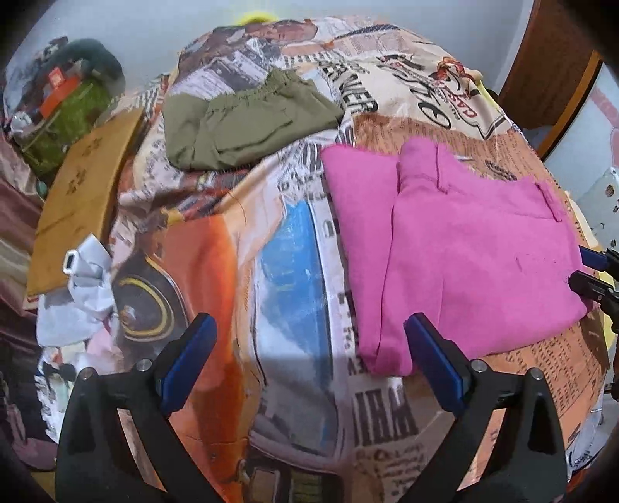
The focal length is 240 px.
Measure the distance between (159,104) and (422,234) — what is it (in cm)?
83.1

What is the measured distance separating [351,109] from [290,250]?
0.727ft

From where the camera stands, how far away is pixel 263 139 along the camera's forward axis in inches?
11.78

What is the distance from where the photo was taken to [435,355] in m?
0.075

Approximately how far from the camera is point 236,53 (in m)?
0.425

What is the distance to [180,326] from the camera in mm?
191

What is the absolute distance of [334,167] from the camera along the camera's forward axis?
0.187 meters

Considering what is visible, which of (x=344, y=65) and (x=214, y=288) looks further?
(x=344, y=65)

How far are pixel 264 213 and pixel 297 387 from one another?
18.6cm

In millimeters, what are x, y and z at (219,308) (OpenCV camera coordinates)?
(-87, 56, 211)

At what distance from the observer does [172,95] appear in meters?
0.324

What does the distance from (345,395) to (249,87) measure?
557 mm

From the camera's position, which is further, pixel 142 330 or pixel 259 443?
pixel 142 330

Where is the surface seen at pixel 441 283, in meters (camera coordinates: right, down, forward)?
(0.076, 0.019, 0.121)

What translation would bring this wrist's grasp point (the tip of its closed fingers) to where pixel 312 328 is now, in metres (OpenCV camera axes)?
(0.002, 0.014, 0.012)

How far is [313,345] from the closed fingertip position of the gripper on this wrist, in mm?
23

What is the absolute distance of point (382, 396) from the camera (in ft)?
0.337

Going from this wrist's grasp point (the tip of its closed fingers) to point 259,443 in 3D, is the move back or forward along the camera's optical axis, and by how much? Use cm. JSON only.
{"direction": "back", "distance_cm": 2.6}

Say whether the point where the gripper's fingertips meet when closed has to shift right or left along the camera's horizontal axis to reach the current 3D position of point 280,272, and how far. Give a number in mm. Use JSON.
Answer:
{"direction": "left", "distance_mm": 21}

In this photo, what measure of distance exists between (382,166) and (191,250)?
0.204 meters

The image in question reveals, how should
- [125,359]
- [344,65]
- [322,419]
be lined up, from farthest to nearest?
[344,65] > [125,359] > [322,419]

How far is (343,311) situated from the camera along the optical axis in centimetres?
14.4

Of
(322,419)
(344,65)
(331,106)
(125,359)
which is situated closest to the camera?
(322,419)

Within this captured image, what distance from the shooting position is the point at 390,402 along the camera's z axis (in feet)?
0.325

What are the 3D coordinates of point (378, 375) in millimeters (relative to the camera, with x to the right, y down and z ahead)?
(37, 67, 112)

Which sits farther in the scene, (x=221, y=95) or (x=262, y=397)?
(x=221, y=95)

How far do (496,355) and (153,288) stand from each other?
290mm
